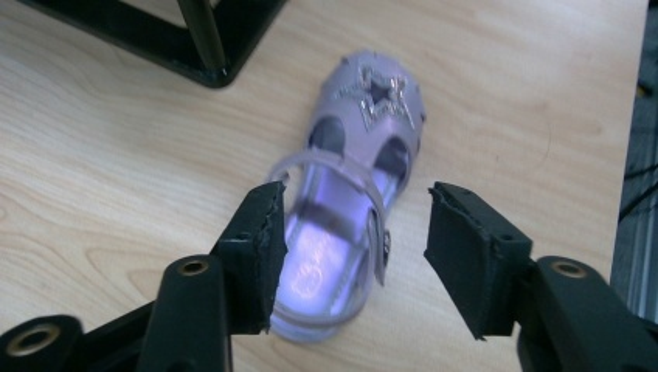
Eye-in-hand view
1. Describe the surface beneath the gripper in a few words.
Light wood-grain surface
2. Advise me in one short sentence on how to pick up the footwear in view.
Grip it gently across its sides, taking care not to bend or pull the thin strap.
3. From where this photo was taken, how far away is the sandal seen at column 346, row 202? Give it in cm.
19.2cm
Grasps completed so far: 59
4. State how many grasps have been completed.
59 grasps
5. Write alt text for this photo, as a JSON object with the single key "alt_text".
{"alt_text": "A light purple child's sandal with a sparkly star on the toe, lying on a wood-grain surface between two black gripper fingers."}
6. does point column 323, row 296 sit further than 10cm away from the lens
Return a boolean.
true
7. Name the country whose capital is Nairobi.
Kenya
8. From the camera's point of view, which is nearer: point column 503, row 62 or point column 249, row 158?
point column 249, row 158
